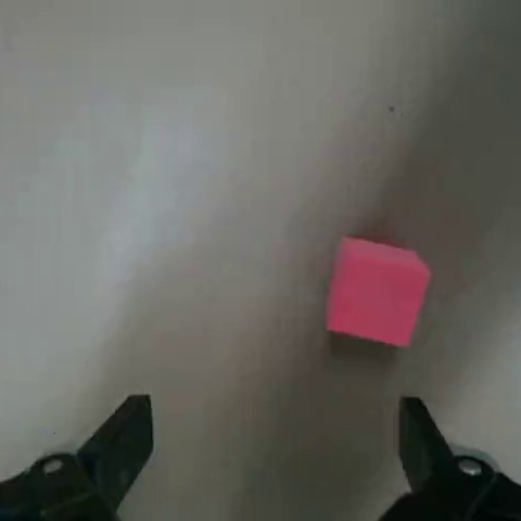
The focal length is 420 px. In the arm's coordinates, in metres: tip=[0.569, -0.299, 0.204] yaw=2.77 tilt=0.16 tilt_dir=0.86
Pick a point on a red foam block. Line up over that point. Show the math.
Red foam block: at (379, 281)
Where the gripper would land: (306, 264)
Offset right in the picture: about 0.052 m
Offset up in the picture: about 0.001 m
Picture right, in the arm's axes = (cos(yaw), sin(yaw)) = (cos(2.77), sin(2.77)) = (-0.932, 0.363)
Picture up, in the arm's axes = (-sin(yaw), cos(yaw)) = (-0.363, -0.932)
Move = offset right * picture right + offset up * picture up = 0.052 * (-0.932, 0.363) + 0.001 * (-0.363, -0.932) = (-0.049, 0.018) m
Target = tip + move = (0.569, -0.299) + (-0.049, 0.018) = (0.520, -0.281) m
Distance to move = sqrt((-0.049)^2 + 0.018^2) = 0.052 m
Lined up to begin with (within 0.02 m)? 0.052 >= 0.02, so no
